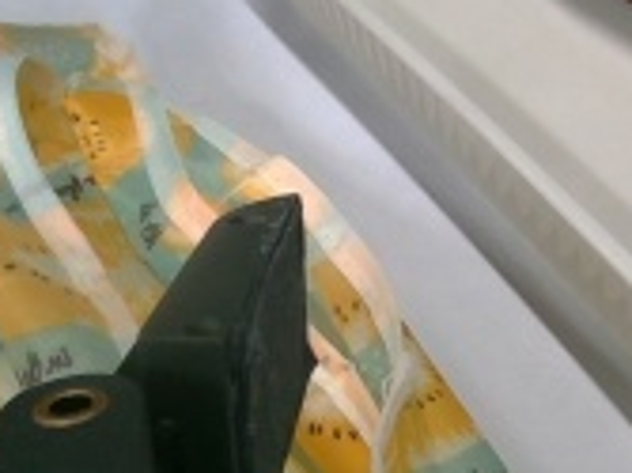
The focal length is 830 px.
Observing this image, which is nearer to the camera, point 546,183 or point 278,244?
point 278,244

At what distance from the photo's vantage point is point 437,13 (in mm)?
266

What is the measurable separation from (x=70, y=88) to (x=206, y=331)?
0.555 feet

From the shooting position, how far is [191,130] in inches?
8.41

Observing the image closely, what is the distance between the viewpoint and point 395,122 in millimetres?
248

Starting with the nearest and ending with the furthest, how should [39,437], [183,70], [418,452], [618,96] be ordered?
[39,437] → [418,452] → [618,96] → [183,70]

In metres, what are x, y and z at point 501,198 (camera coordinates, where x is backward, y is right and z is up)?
(-0.203, 0.047, 0.010)

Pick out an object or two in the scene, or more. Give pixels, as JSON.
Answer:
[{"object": "white tray", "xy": [437, 47]}]

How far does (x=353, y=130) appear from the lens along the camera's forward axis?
0.251 metres

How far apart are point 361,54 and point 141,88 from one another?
0.208 feet

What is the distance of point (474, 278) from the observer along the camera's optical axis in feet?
0.692

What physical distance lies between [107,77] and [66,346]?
0.109 m

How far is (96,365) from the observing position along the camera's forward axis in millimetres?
143

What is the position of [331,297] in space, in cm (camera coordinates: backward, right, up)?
(-16.3, 0.4, -1.2)

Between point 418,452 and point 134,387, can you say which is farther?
point 418,452

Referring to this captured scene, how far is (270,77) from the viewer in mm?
275

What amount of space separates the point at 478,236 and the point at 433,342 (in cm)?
3.3

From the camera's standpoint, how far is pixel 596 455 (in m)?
0.177
